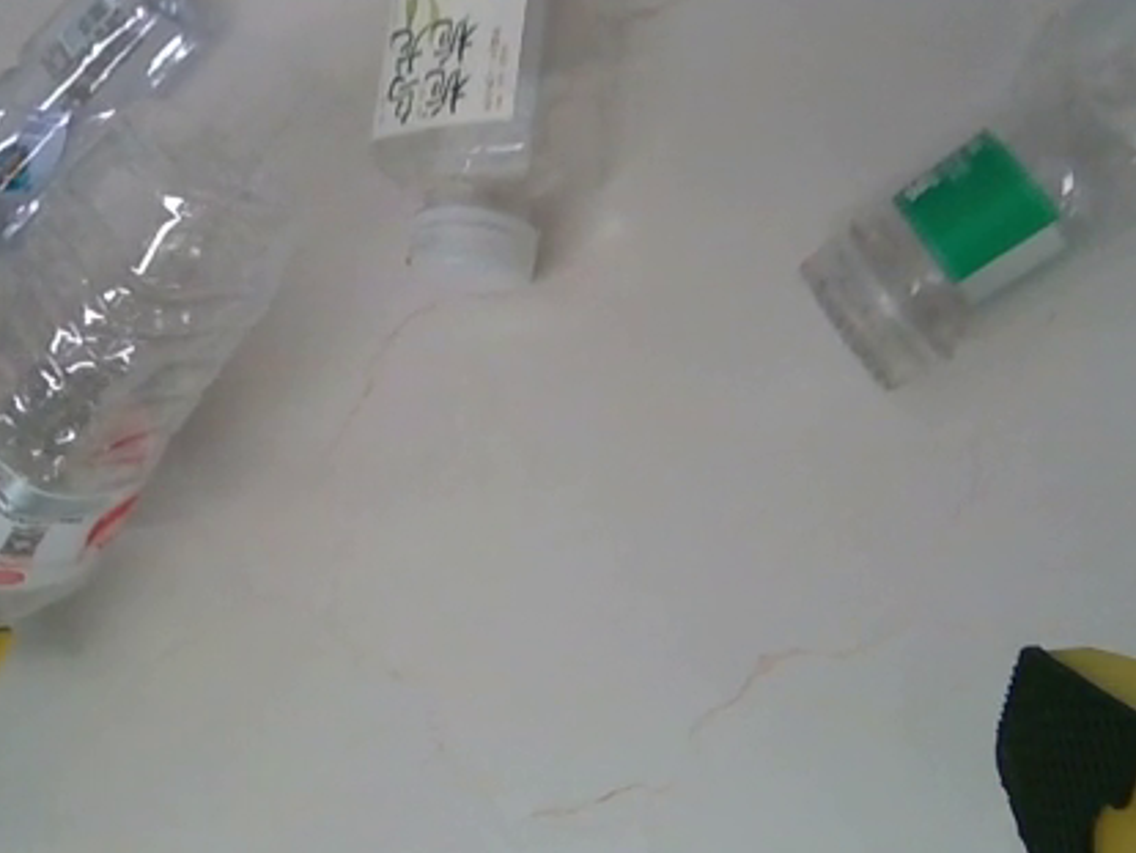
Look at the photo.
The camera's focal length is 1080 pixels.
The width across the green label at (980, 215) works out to 3 centimetres.
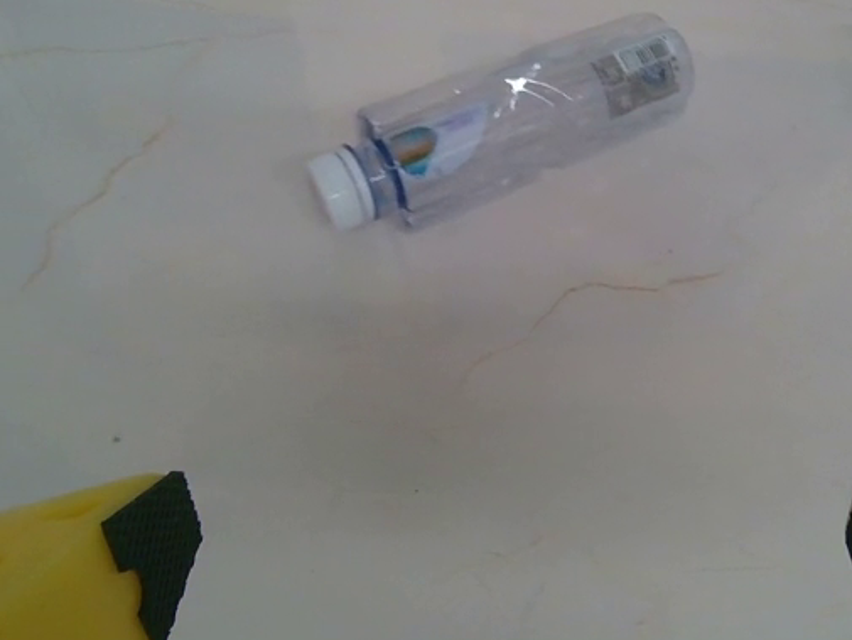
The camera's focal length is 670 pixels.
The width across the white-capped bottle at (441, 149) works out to 5 centimetres.
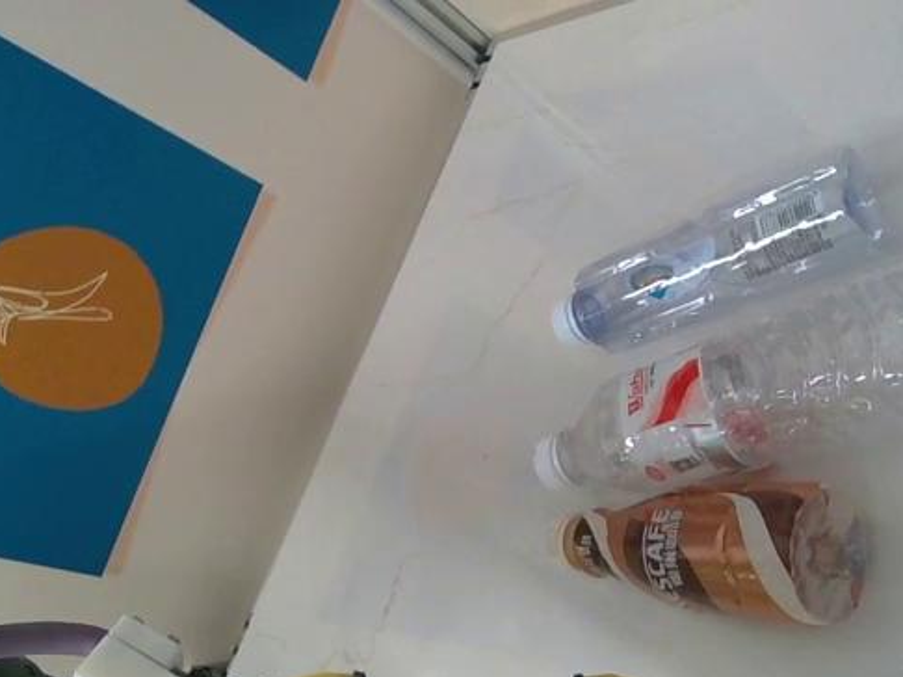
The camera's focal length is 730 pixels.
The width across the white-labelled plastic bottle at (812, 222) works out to 5 centimetres.
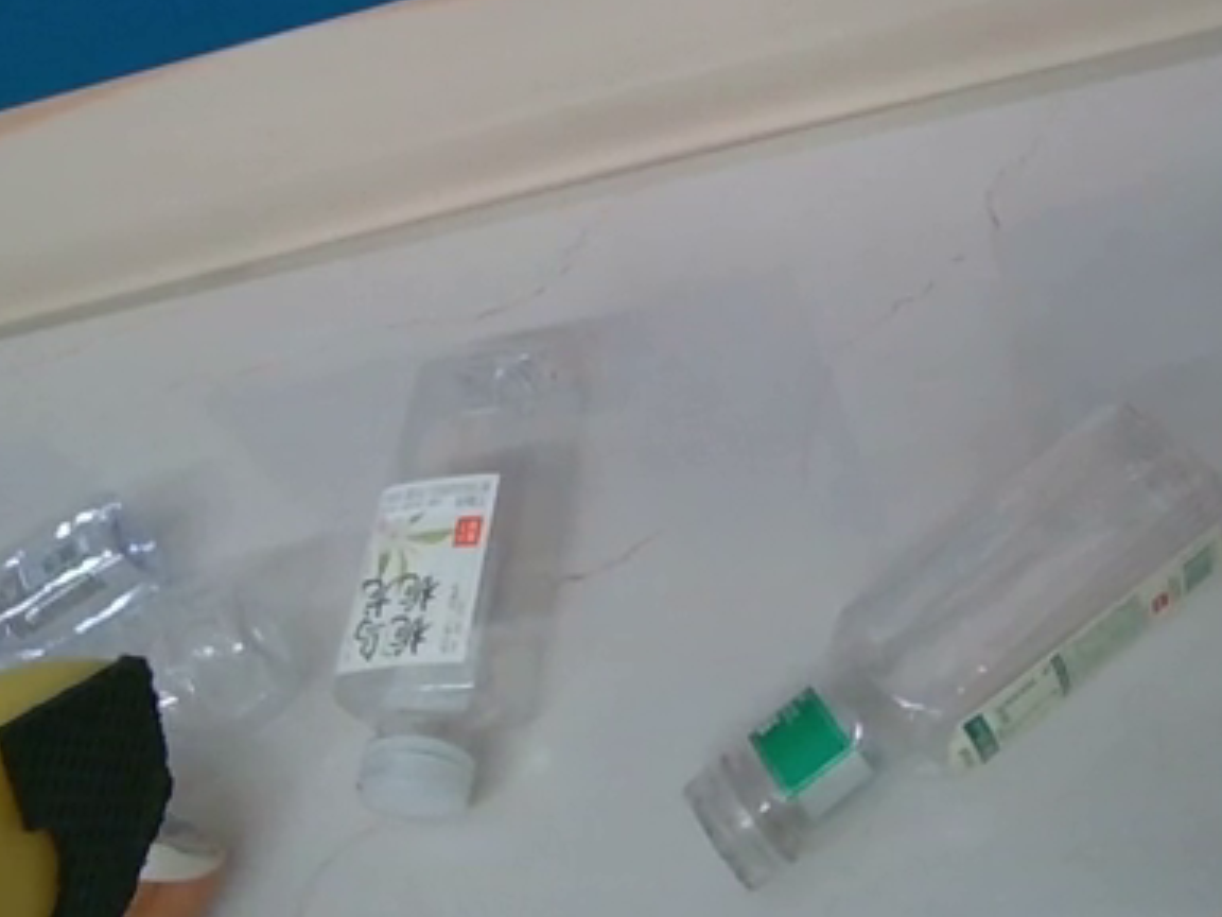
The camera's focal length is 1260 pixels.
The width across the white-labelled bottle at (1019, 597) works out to 7 centimetres.
